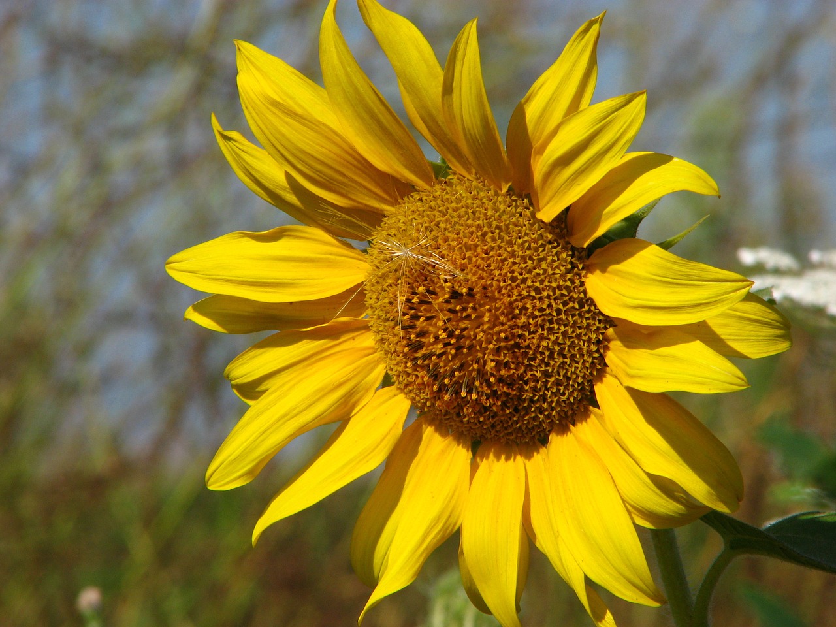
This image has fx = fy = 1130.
1. Estimate how far the yellow petal at (271, 265) lies from the green sepal at (622, 228) in the physical scene.
(1) 70 millimetres (2) 29 millimetres (3) 45 millimetres
(1) 70 millimetres
2. Can the hand, opened 24 millimetres, get around the flower disc florets at (483, 312)?
(1) No (2) Yes
(1) No
3. distance camera the green sepal at (622, 228)
(1) 113 millimetres (2) 196 millimetres
(2) 196 millimetres
4. To pick up the yellow petal at (271, 265), how wide is it across? (in mm)
14 millimetres
